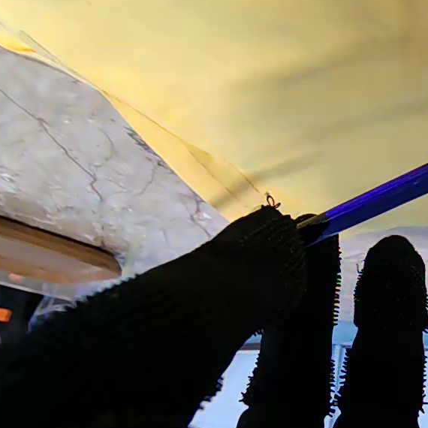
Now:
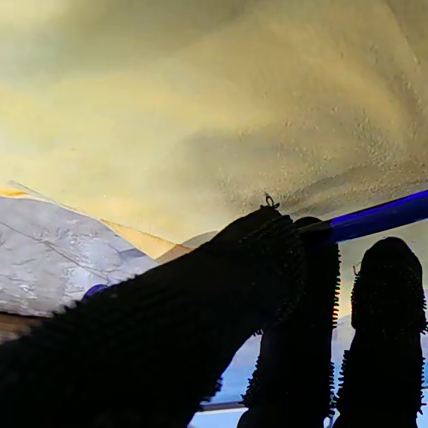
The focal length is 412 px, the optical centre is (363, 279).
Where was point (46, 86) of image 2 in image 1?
out of view
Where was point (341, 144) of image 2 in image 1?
[343, 34]
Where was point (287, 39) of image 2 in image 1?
out of view
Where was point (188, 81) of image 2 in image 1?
out of view
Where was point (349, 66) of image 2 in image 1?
out of view
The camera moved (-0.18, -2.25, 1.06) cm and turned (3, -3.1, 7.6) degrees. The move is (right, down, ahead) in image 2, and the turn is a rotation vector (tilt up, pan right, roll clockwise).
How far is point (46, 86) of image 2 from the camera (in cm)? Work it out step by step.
In image 1: out of view, so can't triangulate
Estimated depth ≈ 7.6 cm
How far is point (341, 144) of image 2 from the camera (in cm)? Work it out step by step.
In image 1: (343, 34)
Lens distortion: small
Without the rotation = (343, 34) rotated by (-3, 3.1, -7.6) degrees = (336, 66)
Shift in y = 66 − 144 = -78 px
Pixels from centre = 66 − 279 = -213 px
Depth = (focal length × move down − pixels from centre × move ahead) / shift = (412 × (-2.25) − (-213) × 1.06) / (-78) = (-927 − (-225.78)) / (-78) = -701.22 / (-78) = 9.0 cm
